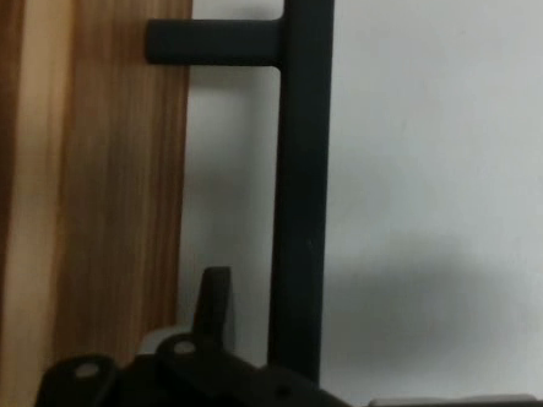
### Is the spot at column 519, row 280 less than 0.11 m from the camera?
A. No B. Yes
A.

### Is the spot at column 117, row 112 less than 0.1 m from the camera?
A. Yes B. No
B.

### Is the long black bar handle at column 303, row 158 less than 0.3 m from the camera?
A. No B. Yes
B.

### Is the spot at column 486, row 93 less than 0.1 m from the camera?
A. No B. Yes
A.

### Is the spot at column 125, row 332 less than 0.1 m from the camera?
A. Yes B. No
B.

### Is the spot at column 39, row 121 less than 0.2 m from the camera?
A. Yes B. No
A.

